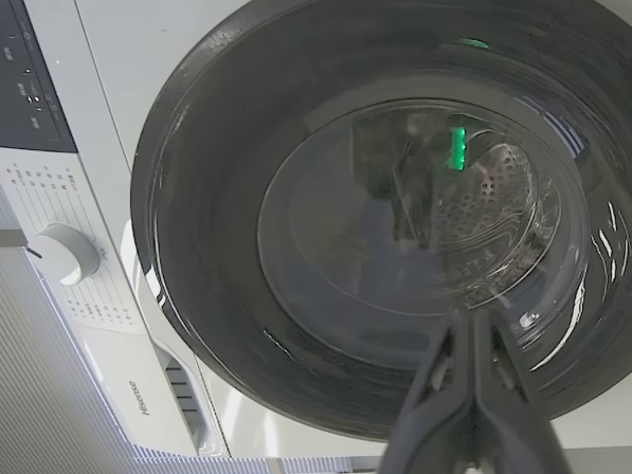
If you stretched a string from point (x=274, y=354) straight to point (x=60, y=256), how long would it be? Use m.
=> around 0.197 m
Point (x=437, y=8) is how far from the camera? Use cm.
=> around 29.1 cm
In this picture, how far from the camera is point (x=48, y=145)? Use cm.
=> around 45.4 cm
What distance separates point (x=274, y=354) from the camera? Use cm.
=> around 50.6 cm
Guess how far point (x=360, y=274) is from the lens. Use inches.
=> around 19.5 in
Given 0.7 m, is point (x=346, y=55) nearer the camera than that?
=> yes
